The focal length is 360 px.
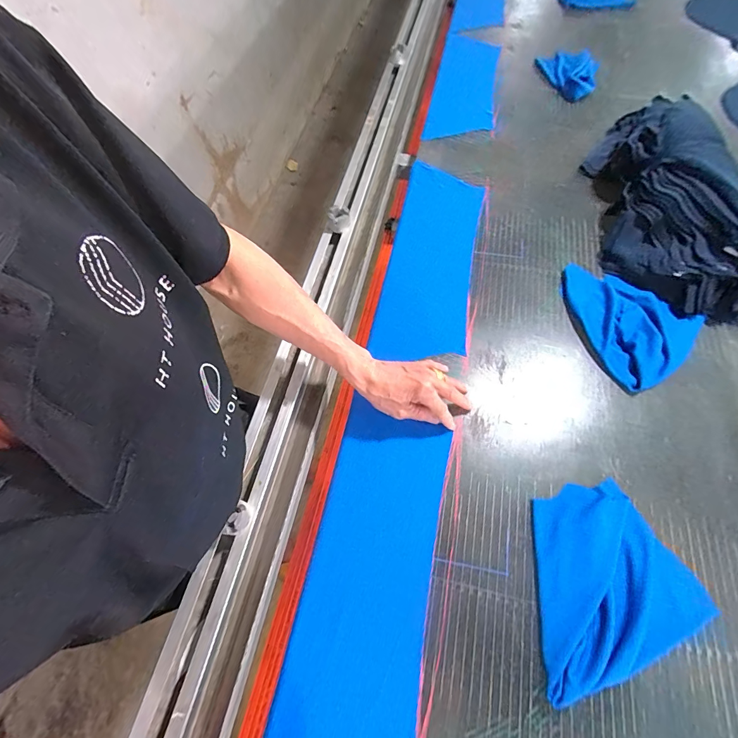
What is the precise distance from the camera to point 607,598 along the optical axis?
388mm

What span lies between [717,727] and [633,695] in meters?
0.075

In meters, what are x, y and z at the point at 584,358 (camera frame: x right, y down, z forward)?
(0.314, -0.015, 0.525)

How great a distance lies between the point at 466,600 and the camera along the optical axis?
1.333ft

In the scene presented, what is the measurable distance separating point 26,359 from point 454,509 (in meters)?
0.432

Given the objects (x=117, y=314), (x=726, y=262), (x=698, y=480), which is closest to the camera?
(x=117, y=314)

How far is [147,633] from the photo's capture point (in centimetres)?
104.0

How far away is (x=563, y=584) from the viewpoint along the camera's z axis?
0.401m

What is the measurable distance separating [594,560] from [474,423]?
199mm

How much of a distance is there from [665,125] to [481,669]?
0.792 m

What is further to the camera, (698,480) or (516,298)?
(516,298)

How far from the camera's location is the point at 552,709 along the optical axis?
35.8cm

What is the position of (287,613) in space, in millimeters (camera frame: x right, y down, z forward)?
(-147, 439, 647)

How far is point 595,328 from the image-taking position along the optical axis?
0.542 metres

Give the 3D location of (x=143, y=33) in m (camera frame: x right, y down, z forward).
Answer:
(-0.576, -0.860, 0.923)

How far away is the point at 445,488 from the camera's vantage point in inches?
18.08

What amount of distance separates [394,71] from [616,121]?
50.9 centimetres

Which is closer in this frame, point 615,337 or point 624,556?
point 624,556

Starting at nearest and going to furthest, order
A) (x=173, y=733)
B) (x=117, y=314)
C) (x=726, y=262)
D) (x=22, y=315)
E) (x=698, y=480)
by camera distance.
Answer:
(x=22, y=315) → (x=117, y=314) → (x=173, y=733) → (x=698, y=480) → (x=726, y=262)

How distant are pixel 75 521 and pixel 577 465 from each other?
19.82 inches

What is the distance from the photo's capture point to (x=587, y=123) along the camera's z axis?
2.319ft

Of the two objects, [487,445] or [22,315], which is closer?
[22,315]

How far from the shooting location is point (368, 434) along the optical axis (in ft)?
1.606
